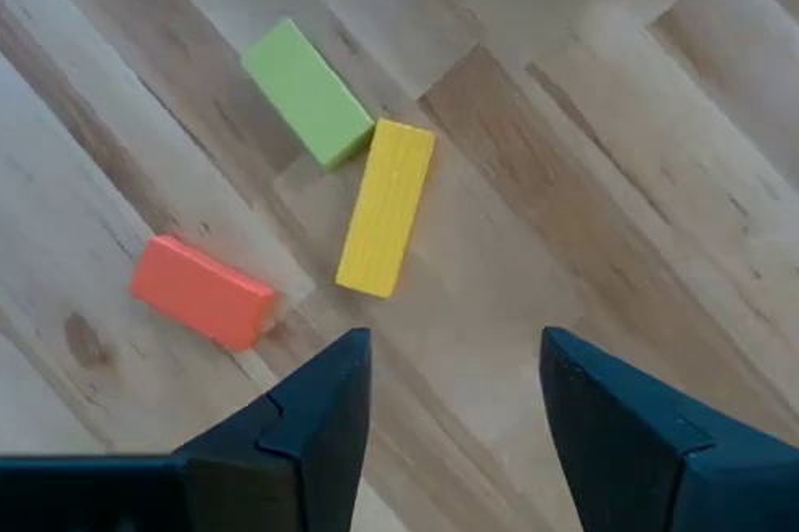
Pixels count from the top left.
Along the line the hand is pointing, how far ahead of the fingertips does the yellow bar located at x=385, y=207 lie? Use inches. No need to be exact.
5 in

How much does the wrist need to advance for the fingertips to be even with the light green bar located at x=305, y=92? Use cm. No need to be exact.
14 cm

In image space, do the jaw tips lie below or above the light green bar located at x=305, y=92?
below

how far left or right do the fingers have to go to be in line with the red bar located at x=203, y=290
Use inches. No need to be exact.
4 in left

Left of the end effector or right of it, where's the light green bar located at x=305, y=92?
left

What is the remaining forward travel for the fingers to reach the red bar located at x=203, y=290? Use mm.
118 mm

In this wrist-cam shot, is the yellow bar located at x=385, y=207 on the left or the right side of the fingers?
left

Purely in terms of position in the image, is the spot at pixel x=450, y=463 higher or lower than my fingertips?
lower

